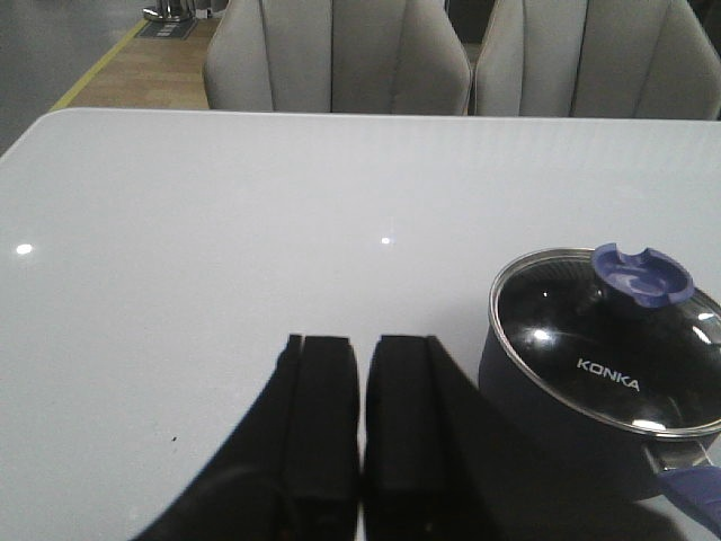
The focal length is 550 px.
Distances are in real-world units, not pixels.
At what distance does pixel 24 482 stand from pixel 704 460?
0.42 meters

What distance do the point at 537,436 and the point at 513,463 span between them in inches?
12.59

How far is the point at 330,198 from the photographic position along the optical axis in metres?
0.66

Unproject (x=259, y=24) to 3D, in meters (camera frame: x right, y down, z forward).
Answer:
(-0.184, -0.400, 1.006)

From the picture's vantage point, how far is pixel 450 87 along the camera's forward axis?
1.03 m

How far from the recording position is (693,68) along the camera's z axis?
41.12 inches

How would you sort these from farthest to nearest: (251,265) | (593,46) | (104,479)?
(593,46), (251,265), (104,479)

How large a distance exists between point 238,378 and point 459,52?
31.11 inches

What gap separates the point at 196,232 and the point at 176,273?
67mm

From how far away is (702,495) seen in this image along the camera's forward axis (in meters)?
0.29

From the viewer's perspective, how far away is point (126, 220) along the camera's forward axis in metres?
0.60

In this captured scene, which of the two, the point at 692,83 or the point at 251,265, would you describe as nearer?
the point at 251,265

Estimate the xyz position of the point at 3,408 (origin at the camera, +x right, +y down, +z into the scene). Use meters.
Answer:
(-0.262, 0.119, 0.407)

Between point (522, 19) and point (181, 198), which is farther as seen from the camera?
point (522, 19)

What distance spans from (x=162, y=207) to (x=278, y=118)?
26.6cm

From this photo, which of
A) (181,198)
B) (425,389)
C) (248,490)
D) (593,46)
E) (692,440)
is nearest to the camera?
(248,490)

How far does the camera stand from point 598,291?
0.38 meters

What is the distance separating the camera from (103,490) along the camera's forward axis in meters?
0.36

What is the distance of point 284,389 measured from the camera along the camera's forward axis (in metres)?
0.09

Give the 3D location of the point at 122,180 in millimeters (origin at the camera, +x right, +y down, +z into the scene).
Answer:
(-286, -77, 664)

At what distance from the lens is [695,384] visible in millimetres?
341

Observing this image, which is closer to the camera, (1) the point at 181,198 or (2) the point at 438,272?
(2) the point at 438,272

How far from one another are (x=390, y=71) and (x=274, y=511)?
1077mm
